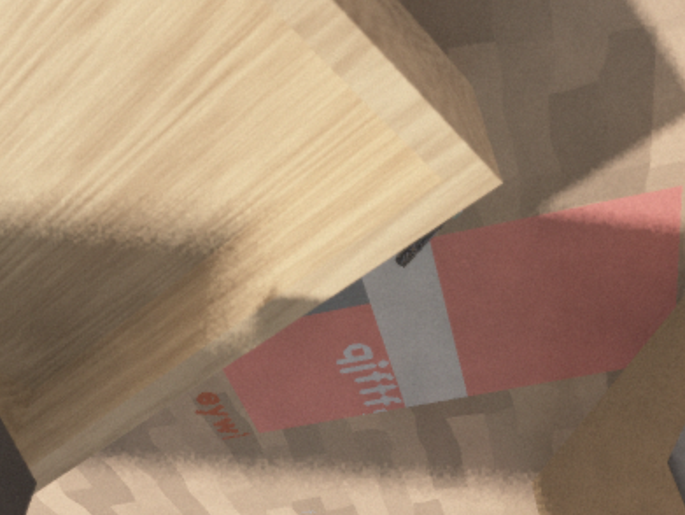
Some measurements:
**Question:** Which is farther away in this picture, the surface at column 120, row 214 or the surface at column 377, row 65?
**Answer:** The surface at column 120, row 214.

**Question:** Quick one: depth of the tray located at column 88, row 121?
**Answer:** ~127 mm.

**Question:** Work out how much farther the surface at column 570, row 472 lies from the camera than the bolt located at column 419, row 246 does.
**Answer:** ~46 mm.

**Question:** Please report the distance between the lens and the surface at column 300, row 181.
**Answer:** ~136 mm.

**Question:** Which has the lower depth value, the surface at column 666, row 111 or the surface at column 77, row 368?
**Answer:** The surface at column 666, row 111.

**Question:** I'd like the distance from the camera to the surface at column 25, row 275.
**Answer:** ~151 mm.

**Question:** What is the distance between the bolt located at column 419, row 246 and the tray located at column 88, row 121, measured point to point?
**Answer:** ~68 mm.

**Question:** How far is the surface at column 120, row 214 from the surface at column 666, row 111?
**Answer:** ~106 mm.

